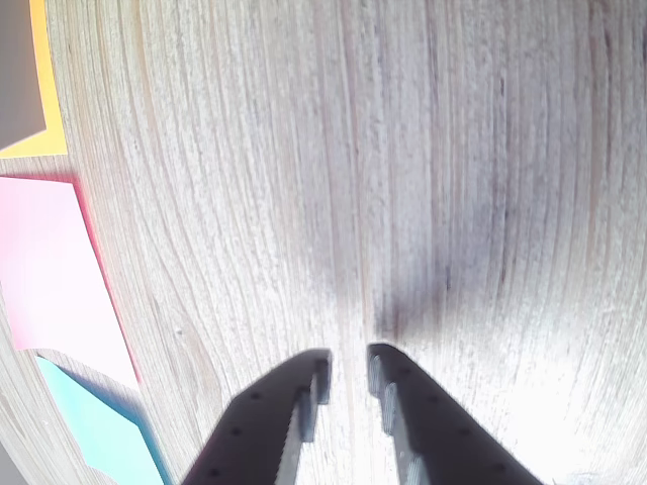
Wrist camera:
Do you think the surface at x=567, y=306 or the surface at x=202, y=400 is closer to the camera?
=> the surface at x=567, y=306
Estimate the camera's range to the surface at x=606, y=259. No need to be exact.
=> around 9 centimeters
Distance of the surface at x=539, y=448 from the lens? No need to be exact.
=> around 12 centimeters
From the surface at x=606, y=259, how far is the surface at x=587, y=214? No need to be exact.
=> around 2 centimeters
